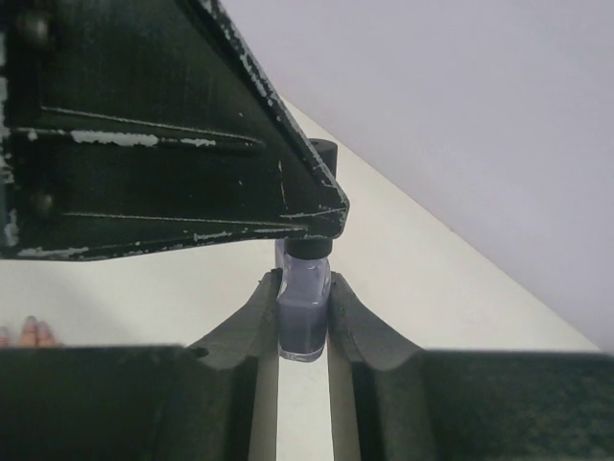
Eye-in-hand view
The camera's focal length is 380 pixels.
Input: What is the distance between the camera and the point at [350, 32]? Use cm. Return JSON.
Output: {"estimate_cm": 62.1}
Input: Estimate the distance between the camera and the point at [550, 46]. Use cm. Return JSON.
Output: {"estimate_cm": 50.9}
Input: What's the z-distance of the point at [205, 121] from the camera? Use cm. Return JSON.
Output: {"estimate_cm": 8.1}
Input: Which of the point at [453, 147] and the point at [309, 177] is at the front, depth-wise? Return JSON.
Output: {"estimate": "point at [309, 177]"}
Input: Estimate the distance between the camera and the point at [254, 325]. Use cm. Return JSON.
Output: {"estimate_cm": 9.0}
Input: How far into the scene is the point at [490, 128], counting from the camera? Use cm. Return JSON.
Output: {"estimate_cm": 61.0}
